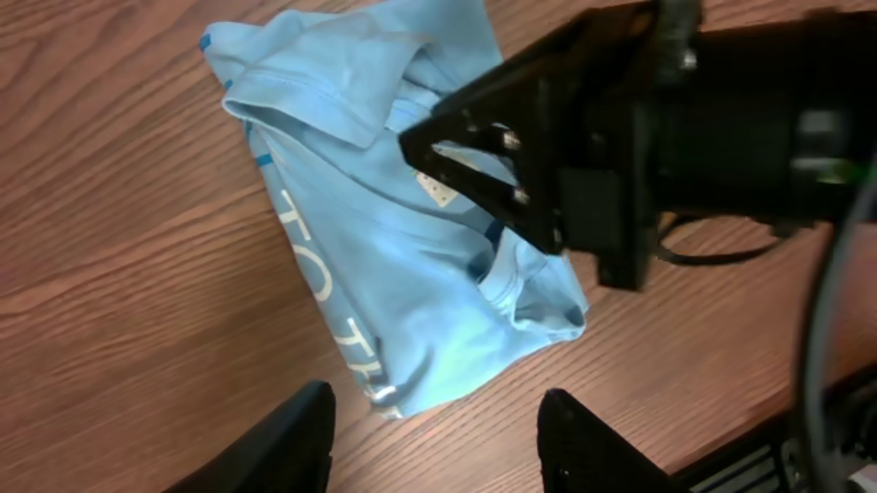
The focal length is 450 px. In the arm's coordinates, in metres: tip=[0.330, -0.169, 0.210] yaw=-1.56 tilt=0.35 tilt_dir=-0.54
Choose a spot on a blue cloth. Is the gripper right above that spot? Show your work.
Blue cloth: at (446, 300)
Where the gripper would land: (381, 257)
Gap right in the image ≈ 0.041 m
Gap up in the image ≈ -0.028 m
Image right, in the arm's axes = (cos(yaw), sin(yaw)) = (cos(-1.56), sin(-1.56)) = (0.011, -1.000)
Image up, in the arm's axes = (-sin(yaw), cos(yaw)) = (1.000, 0.011)
Move = gap right × image right + gap up × image up = 0.041 × (0.011, -1.000) + (-0.028) × (1.000, 0.011) = (-0.028, -0.041) m
New position = tip + move = (0.330, -0.169) + (-0.028, -0.041) = (0.302, -0.210) m
Distance to move = √((-0.028)² + (-0.041)²) = 0.050 m
Lined up (within 0.02 m)? 0.050 ≥ 0.02, so no
